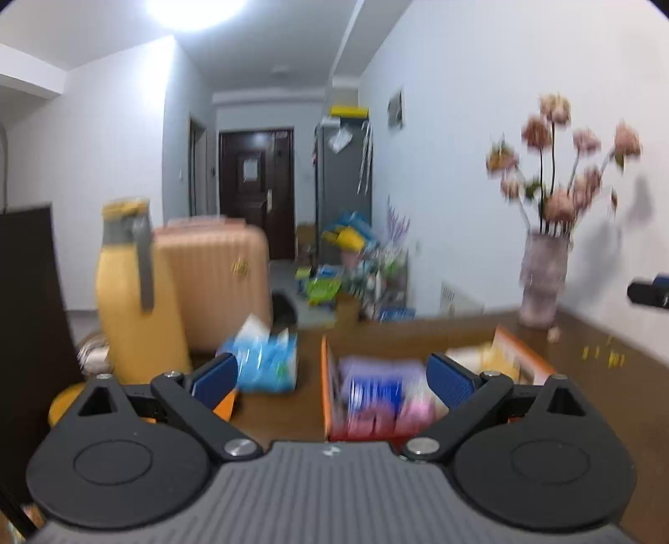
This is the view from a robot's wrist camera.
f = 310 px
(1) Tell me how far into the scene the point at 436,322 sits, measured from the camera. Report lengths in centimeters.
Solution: 75.7 centimeters
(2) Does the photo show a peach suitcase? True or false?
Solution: true
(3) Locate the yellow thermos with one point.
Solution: 134,300
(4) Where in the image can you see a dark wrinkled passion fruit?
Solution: This photo doesn't show any dark wrinkled passion fruit.
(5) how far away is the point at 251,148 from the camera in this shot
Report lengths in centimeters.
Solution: 444.1 centimeters
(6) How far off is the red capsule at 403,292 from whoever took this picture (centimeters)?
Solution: I'd need a view that shows the red capsule, and this one doesn't.
